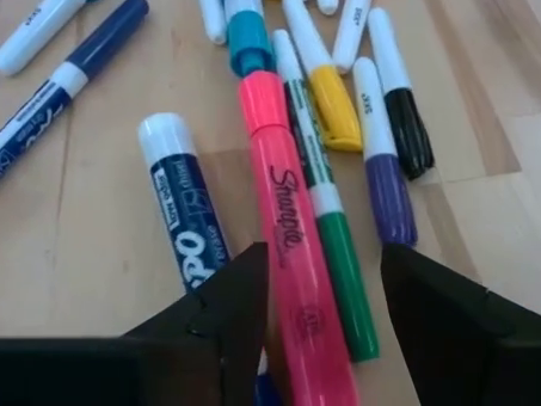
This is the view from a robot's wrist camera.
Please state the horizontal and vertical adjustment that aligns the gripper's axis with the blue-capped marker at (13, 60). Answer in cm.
12.8 centimeters to the left and 5.3 centimeters up.
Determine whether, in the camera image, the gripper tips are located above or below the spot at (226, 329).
Above.
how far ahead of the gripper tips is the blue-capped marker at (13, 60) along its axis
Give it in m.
0.073 meters.
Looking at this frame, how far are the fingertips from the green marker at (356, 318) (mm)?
22 millimeters.
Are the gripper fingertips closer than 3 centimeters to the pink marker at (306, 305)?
Yes.
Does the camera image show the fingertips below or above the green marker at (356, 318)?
Above.
